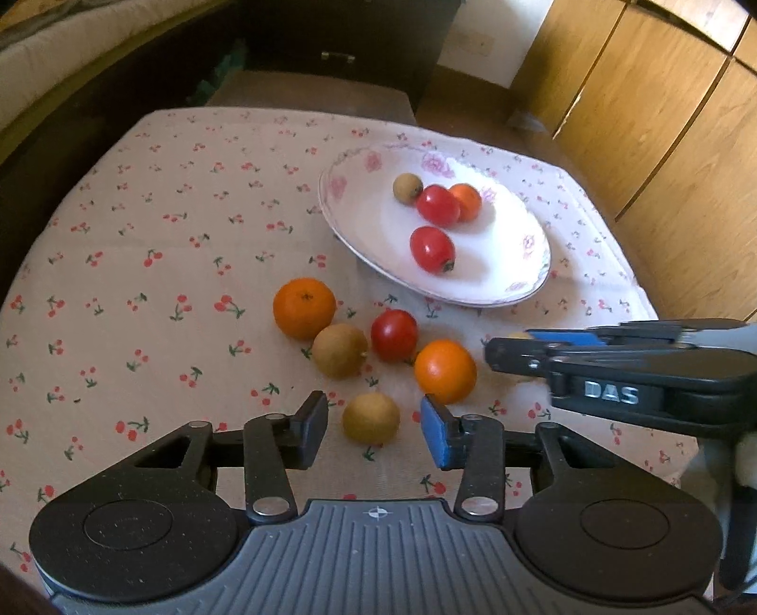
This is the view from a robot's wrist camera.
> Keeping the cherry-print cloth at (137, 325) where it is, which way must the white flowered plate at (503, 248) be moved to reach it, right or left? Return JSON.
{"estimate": "left"}
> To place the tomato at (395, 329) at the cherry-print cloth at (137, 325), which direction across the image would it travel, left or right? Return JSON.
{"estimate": "left"}
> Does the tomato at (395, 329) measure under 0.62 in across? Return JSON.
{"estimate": false}
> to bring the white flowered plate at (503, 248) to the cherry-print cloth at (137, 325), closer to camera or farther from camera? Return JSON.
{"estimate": "closer"}
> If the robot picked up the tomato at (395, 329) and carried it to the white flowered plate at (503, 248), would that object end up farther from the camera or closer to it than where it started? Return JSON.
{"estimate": "farther"}
